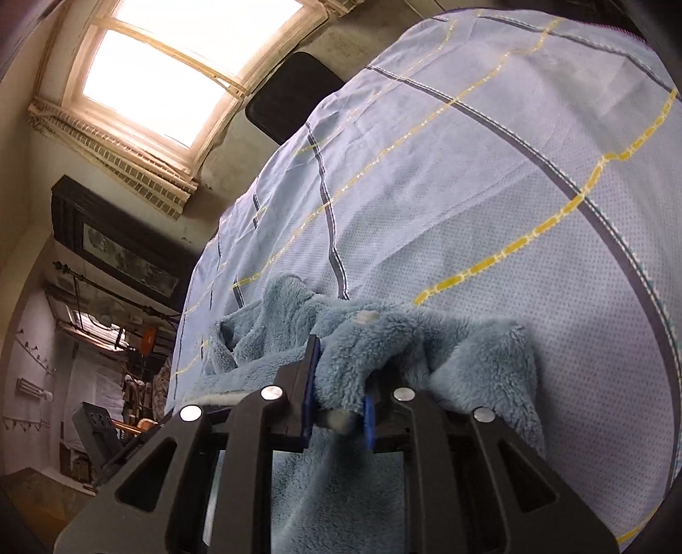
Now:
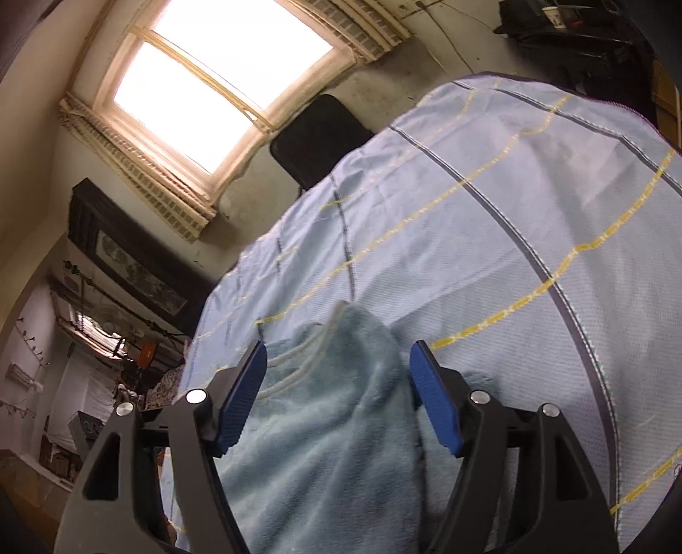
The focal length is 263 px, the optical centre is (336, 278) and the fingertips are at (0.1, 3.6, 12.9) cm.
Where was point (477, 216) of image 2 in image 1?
[473, 133]
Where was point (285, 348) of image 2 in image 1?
[258, 311]
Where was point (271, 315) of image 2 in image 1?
[247, 277]
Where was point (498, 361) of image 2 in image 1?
[528, 303]
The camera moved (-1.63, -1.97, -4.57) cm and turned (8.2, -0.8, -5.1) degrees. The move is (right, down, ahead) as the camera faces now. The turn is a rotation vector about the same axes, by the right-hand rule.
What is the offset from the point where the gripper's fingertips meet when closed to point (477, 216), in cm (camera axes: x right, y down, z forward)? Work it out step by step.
Match in image 1: (473, 133)
Lens distortion: too large to triangulate
Estimated depth ≈ 21.2 cm
Right of the camera ≈ 12.9 cm
Down from the camera ≈ -5.7 cm
Offset = (right, down, depth) - fingertips = (12.9, -5.7, 21.2) - (0.1, 3.6, 12.9) = (12.8, -9.3, 8.3) cm
Between the fingers? no
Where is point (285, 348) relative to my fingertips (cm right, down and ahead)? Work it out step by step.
Match in image 1: (258, 311)
Lens distortion: small
Without the rotation = (258, 311) rotated by (-8.2, 0.8, 5.1) degrees = (256, 343)
Parallax in x = 256 - 285 = -29 px
Pixels from centre = 256 - 336 = -80 px
Depth = (focal length · move right - pixels from centre · move ahead) / parallax = (263 · (-1.63) - (-80) · (-4.57)) / (-29) = (-428.69 - 365.6) / (-29) = -794.29 / (-29) = 27.4 cm
Right of the camera ≈ -5.6 cm
Down from the camera ≈ 7.5 cm
Offset = (right, down, depth) - fingertips = (-5.6, 7.5, 27.4) - (0.1, 3.6, 12.9) = (-5.7, 3.9, 14.5) cm
Between the fingers? no
